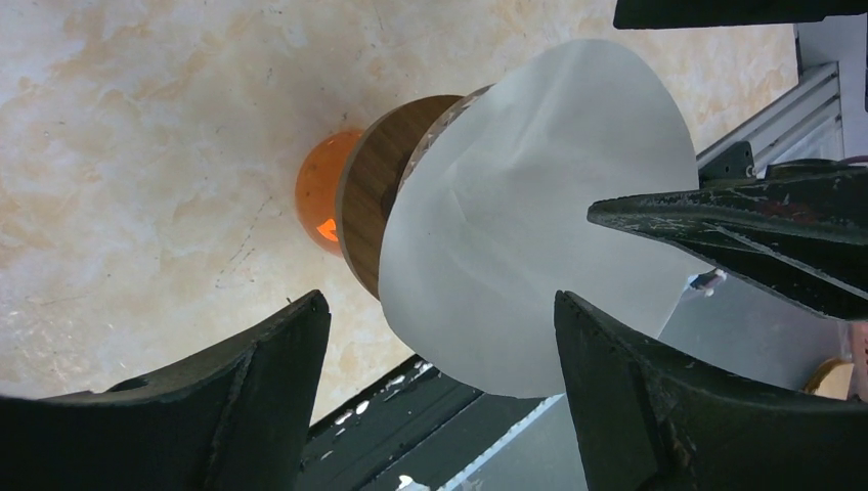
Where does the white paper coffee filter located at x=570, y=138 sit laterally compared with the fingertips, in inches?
Estimate: 1.6 in to the right.

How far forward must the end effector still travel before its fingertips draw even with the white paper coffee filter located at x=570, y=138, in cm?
Looks like 3.4 cm.

